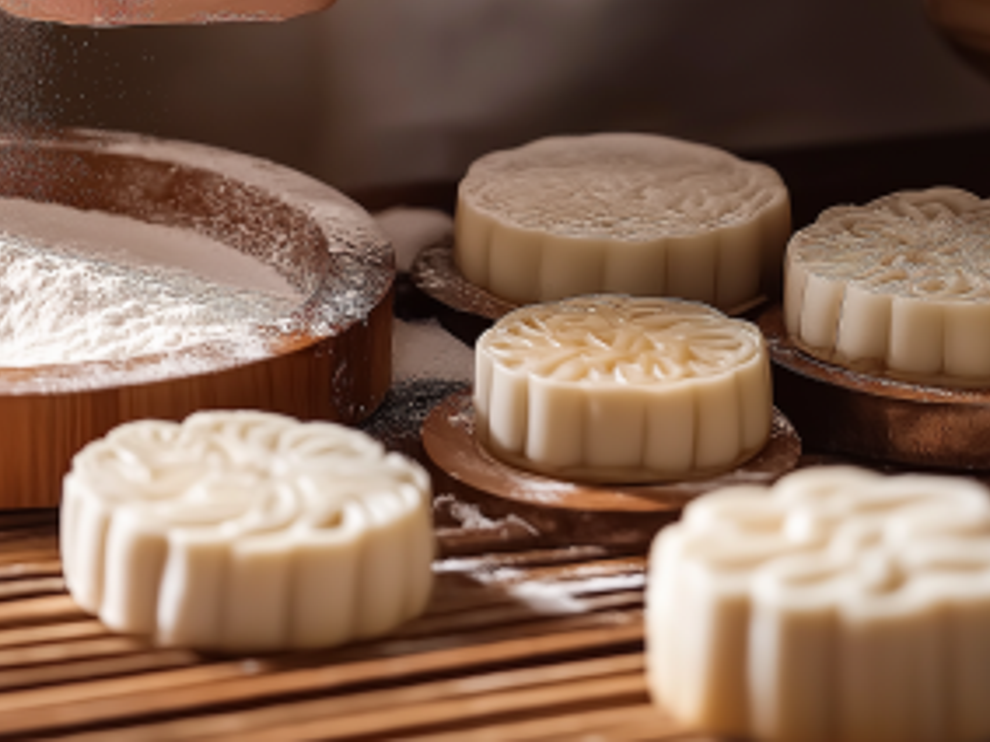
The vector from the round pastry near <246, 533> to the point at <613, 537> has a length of 8.1 centimetres.
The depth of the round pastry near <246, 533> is 52.7 centimetres.
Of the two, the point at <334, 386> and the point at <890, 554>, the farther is the point at <334, 386>.
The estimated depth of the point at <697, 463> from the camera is 58.1 centimetres.
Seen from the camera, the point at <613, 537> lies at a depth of 57.0 centimetres.
